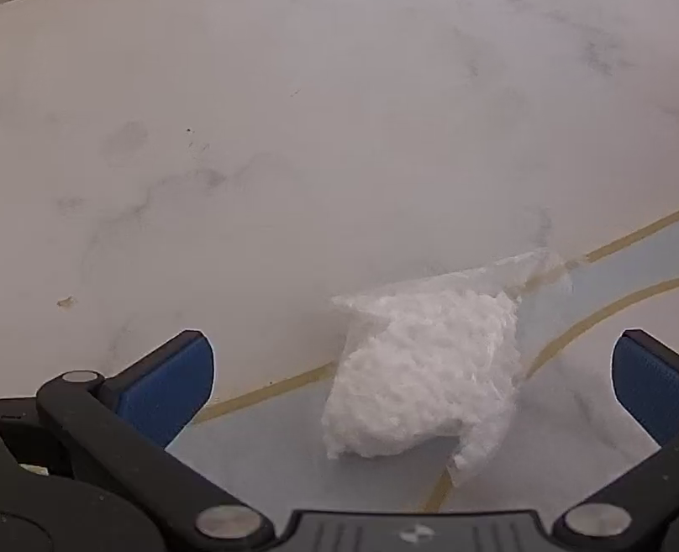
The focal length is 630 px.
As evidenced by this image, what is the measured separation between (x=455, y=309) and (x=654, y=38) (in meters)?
0.238

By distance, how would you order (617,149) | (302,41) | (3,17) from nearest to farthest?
(617,149) < (302,41) < (3,17)

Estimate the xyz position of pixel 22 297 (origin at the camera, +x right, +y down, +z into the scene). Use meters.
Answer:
(-0.110, 0.010, 0.199)

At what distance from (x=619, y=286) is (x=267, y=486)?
12.6cm

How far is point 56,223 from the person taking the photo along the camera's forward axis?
0.219 m

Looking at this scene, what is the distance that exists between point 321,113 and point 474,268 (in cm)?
9.7

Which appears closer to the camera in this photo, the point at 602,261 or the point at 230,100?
the point at 602,261

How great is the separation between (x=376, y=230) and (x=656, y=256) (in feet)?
0.323

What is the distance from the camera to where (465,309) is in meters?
0.147

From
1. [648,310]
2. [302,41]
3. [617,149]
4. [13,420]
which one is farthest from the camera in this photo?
[302,41]

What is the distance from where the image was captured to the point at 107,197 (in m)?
0.226

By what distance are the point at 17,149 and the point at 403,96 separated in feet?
0.561

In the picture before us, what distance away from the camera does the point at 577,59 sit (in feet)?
0.902

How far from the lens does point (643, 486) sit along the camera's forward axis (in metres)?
0.066

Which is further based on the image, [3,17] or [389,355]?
[3,17]

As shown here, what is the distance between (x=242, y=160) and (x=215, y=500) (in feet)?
0.590

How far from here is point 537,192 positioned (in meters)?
0.220

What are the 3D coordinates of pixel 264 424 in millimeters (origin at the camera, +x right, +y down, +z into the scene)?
(-21, 41, 170)

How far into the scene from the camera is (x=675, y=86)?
260mm

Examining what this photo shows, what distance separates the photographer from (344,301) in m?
0.190

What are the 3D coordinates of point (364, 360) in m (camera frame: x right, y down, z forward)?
(0.006, 0.020, 0.147)

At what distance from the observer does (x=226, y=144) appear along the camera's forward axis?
0.792 feet

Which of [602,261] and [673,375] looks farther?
[602,261]
